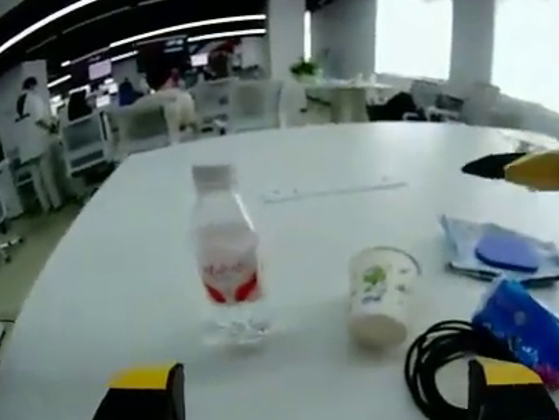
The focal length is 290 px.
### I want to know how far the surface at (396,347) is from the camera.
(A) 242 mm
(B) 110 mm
(A)

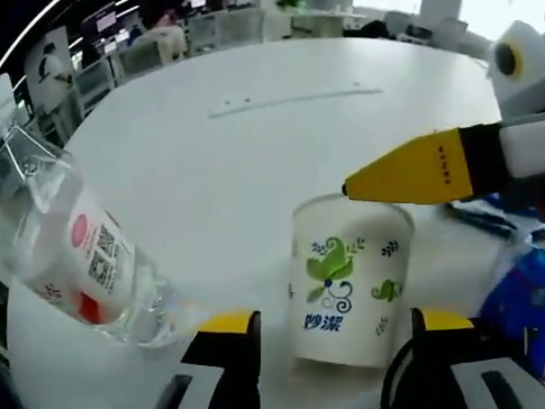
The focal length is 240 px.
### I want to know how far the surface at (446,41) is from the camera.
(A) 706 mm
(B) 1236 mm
(B)

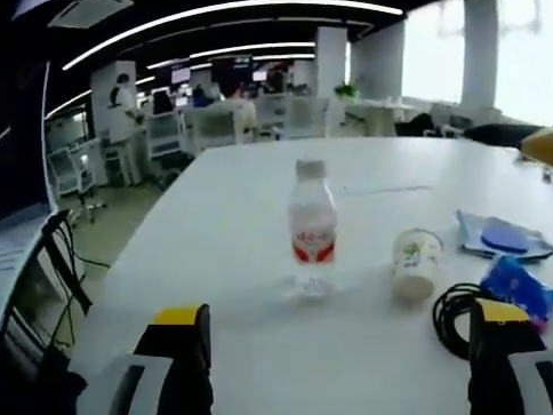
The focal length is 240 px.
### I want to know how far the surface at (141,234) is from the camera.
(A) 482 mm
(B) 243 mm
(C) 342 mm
(A)

